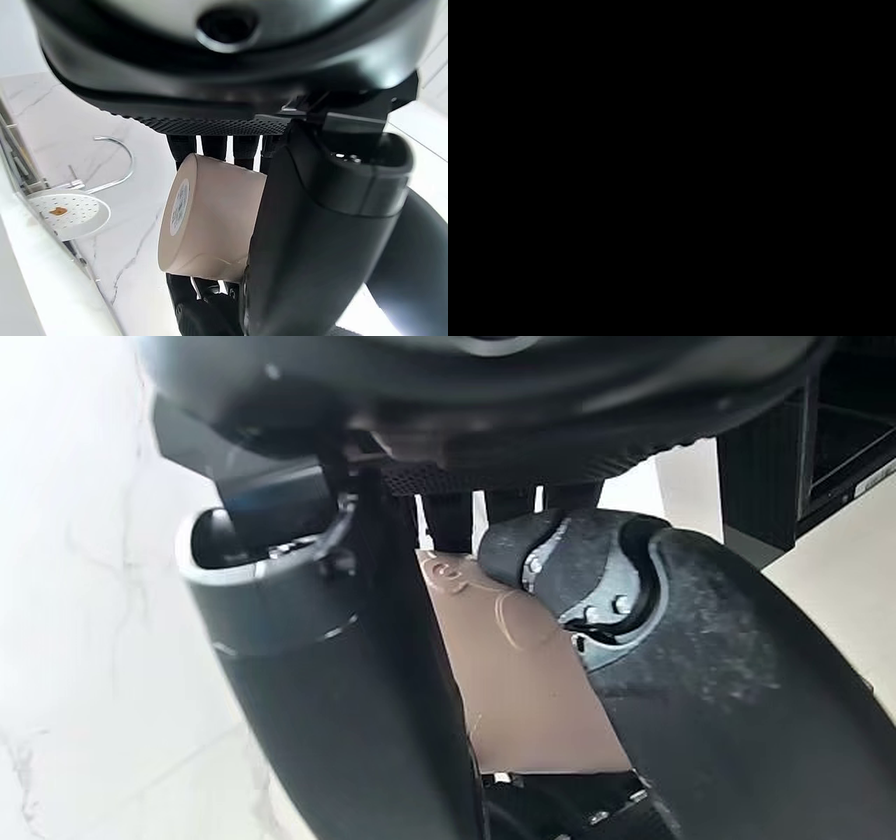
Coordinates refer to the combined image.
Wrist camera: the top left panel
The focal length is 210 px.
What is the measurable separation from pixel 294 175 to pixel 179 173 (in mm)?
97

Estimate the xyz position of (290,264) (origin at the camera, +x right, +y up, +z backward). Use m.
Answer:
(0.018, -0.028, -0.067)

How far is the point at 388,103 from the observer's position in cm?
5.6

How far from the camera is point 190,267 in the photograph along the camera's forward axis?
0.113 m

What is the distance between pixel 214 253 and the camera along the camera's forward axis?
0.111 m

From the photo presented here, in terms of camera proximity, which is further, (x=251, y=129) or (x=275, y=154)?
(x=251, y=129)

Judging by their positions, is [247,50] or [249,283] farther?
[249,283]

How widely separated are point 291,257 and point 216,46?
0.063m

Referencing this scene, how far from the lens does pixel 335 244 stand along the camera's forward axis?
62 mm

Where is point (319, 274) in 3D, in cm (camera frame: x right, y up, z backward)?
(2.6, -3.0, -6.6)

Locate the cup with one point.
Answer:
[210,218]

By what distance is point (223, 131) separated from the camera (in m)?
0.102

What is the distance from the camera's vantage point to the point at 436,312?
6.5 centimetres

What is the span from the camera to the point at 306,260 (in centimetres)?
6.5

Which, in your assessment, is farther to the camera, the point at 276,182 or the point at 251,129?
the point at 251,129

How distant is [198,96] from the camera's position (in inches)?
2.28

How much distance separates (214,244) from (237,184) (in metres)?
0.035

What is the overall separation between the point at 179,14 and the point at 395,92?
0.191 ft
